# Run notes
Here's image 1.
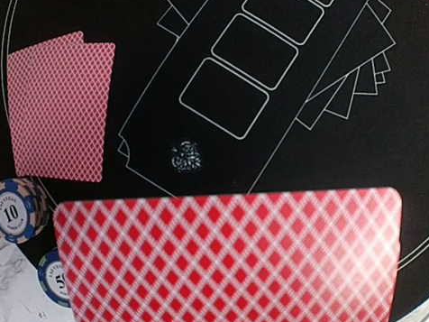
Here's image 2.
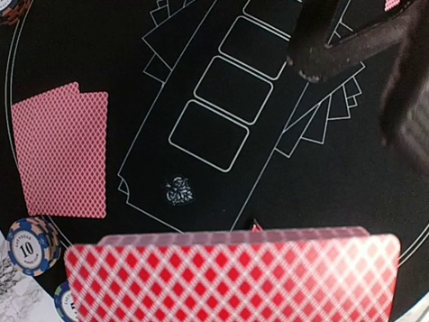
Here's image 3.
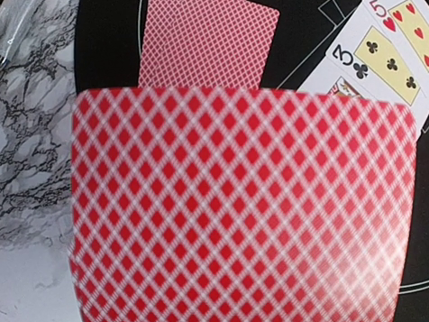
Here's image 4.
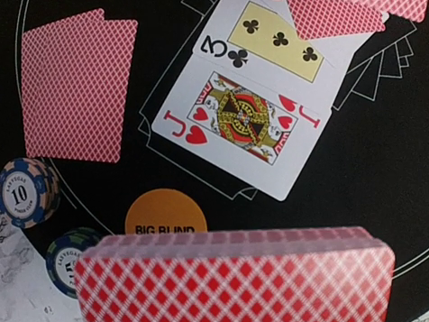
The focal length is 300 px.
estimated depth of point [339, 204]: 17.2 cm.
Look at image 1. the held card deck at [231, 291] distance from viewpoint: 4.9 cm.
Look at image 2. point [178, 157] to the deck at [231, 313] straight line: 15.9 cm.
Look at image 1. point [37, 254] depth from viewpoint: 18.5 cm.
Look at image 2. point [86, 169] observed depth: 20.3 cm.
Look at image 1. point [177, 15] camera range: 17.7 cm.
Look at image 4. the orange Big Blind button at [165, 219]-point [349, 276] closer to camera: Point [349, 276].
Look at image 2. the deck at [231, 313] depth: 4.8 cm.
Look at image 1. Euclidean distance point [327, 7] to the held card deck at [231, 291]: 19.1 cm.
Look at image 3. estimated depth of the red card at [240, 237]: 5.0 cm.
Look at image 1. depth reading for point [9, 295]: 19.1 cm.
